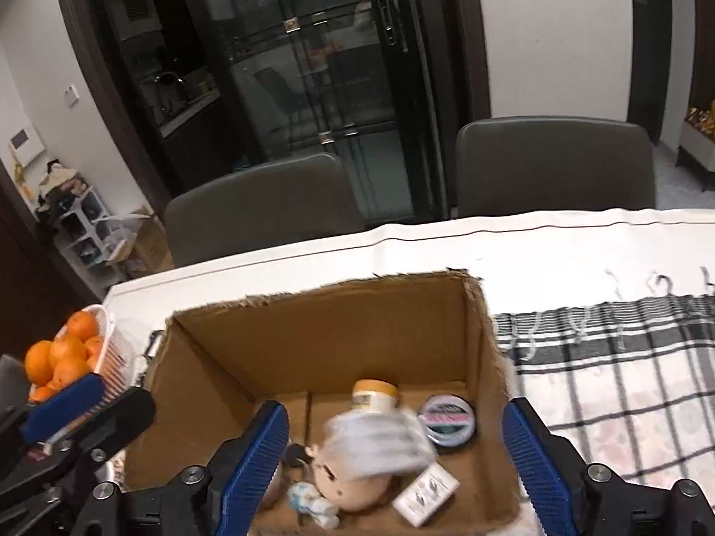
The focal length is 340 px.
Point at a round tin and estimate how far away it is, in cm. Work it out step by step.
Position in the image: (448, 421)
Edge pixels: (438, 394), (460, 446)
Span in pixels = sqrt((460 - 438)^2 + (446 - 394)^2) = 56 px
True span: about 4.7 cm
Distance = focal length * true span / span in pixels = 340 * 4.7 / 56 = 28.5 cm
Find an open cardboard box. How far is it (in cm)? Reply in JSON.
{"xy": [289, 337], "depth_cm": 25.9}
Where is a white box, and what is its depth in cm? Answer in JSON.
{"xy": [426, 493], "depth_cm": 23.4}
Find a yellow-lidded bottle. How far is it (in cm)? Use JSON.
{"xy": [374, 396], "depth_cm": 28.1}
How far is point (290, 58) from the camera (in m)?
0.991
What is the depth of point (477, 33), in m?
0.833
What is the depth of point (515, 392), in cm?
30.8
